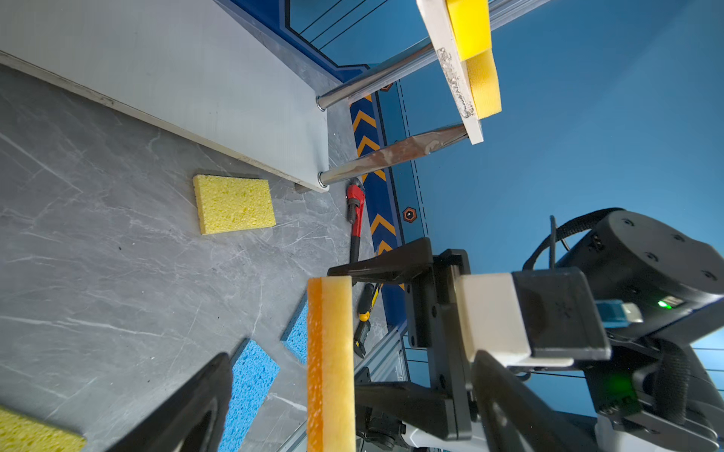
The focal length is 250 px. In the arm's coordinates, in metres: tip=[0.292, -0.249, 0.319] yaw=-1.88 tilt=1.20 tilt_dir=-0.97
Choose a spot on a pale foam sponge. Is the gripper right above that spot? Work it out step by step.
Pale foam sponge: pixel (330, 364)
Going straight down, the gripper lands at: (93, 341)
Gap right in the picture ~ 0.015 m
Gap up in the picture ~ -0.003 m
Picture right, in the arm's axes = (cos(yaw), sin(yaw)) = (cos(-1.88), sin(-1.88)) = (-0.304, -0.953)
Picture up, in the arm's axes = (-sin(yaw), cos(yaw)) = (0.953, -0.304)
Move = gap right * picture right + gap up * picture up = 0.015 * (-0.304, -0.953) + (-0.003) * (0.953, -0.304) = (-0.007, -0.013) m
New position = tip + move = (0.292, -0.249) + (-0.007, -0.013) = (0.285, -0.262) m
Length of the move = sqrt((-0.007)**2 + (-0.013)**2) = 0.015 m
Lined up (within 0.02 m)? 0.015 < 0.02, so yes
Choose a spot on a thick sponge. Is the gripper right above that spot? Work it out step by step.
Thick sponge: pixel (481, 64)
Going straight down, the gripper lands at: (93, 341)
Gap right in the picture ~ 0.164 m
Gap up in the picture ~ 0.270 m
Picture right, in the arm's axes = (cos(yaw), sin(yaw)) = (cos(-1.88), sin(-1.88)) = (-0.304, -0.953)
Picture up, in the arm's axes = (-sin(yaw), cos(yaw)) = (0.953, -0.304)
Move = gap right * picture right + gap up * picture up = 0.164 * (-0.304, -0.953) + 0.270 * (0.953, -0.304) = (0.207, -0.238) m
New position = tip + move = (0.292, -0.249) + (0.207, -0.238) = (0.499, -0.487) m
Length of the move = sqrt(0.207**2 + (-0.238)**2) = 0.315 m
Lined up (within 0.02 m)? 0.315 >= 0.02, so no
